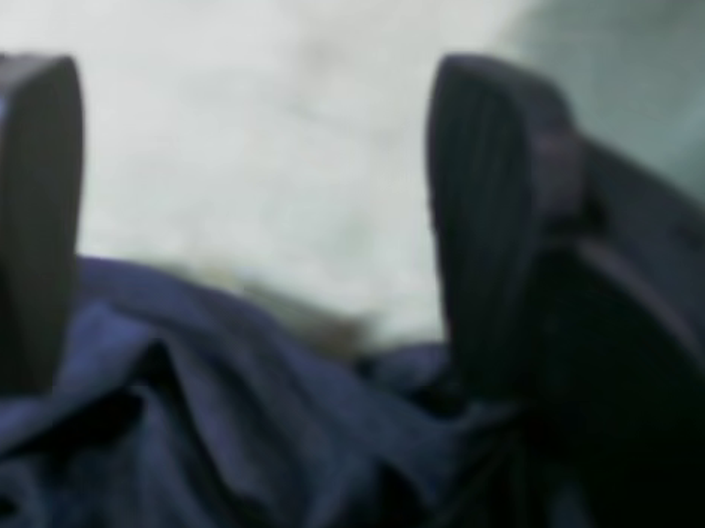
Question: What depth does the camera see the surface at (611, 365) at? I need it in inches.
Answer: 3.1

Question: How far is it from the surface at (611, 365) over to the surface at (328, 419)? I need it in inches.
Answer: 3.9

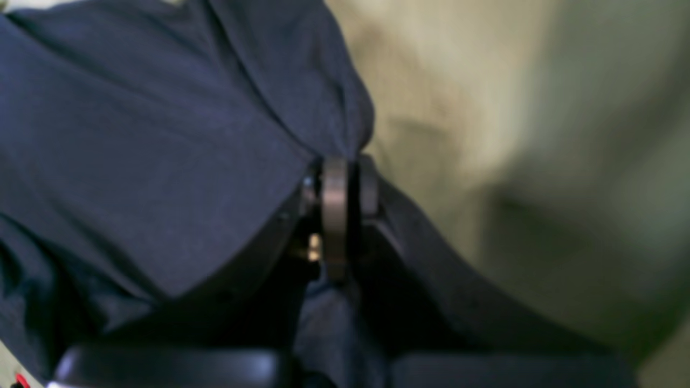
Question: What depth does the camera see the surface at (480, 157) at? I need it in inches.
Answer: 5.4

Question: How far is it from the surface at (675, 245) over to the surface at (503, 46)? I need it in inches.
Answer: 4.3

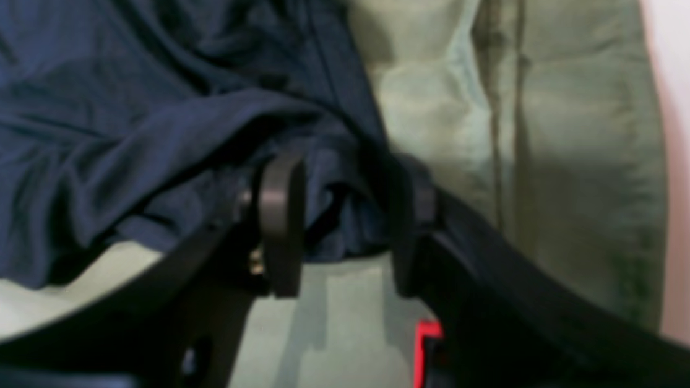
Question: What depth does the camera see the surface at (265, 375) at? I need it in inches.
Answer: 6.9

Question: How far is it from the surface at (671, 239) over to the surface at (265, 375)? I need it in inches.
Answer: 7.4

